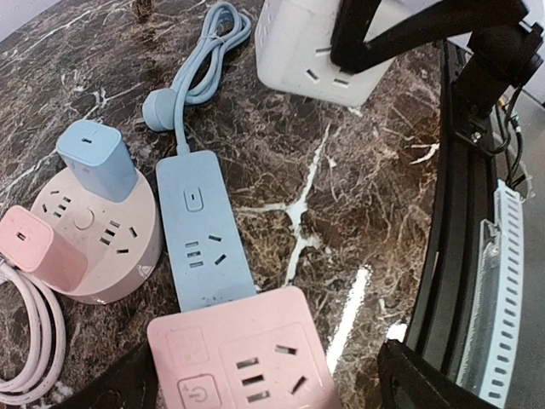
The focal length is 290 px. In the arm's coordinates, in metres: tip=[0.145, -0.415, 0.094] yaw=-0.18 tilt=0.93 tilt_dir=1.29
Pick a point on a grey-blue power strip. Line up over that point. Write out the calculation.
Grey-blue power strip: pixel (210, 272)
Going straight down, the gripper lands at: (272, 360)
Error right in the picture ≈ -0.027 m
Error up in the picture ≈ 0.048 m
Picture right, in the arm's axes = (cos(yaw), sin(yaw)) = (cos(-0.18), sin(-0.18)) = (0.984, -0.179)
Picture up, in the arm's axes = (-sin(yaw), cos(yaw)) = (0.179, 0.984)
Move = error right × picture right + error up × picture up = -0.027 × (0.984, -0.179) + 0.048 × (0.179, 0.984) = (-0.018, 0.052) m
Target = tip + move = (0.145, -0.415) + (-0.018, 0.052) = (0.127, -0.363) m
Distance to move = √((-0.018)² + 0.052²) = 0.055 m
Lined up before moving (within 0.02 m)? 0.055 ≥ 0.02, so no
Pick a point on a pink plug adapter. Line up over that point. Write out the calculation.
Pink plug adapter: pixel (247, 353)
Going straight down, the gripper lands at: (272, 360)
Error right in the picture ≈ -0.009 m
Error up in the picture ≈ 0.003 m
Picture right, in the arm's axes = (cos(yaw), sin(yaw)) = (cos(-0.18), sin(-0.18)) = (0.984, -0.179)
Picture up, in the arm's axes = (-sin(yaw), cos(yaw)) = (0.179, 0.984)
Move = error right × picture right + error up × picture up = -0.009 × (0.984, -0.179) + 0.003 × (0.179, 0.984) = (-0.008, 0.005) m
Target = tip + move = (0.145, -0.415) + (-0.008, 0.005) = (0.137, -0.410) m
Distance to move = √((-0.008)² + 0.005²) = 0.009 m
Lined up before moving (within 0.02 m)? 0.009 < 0.02, so yes
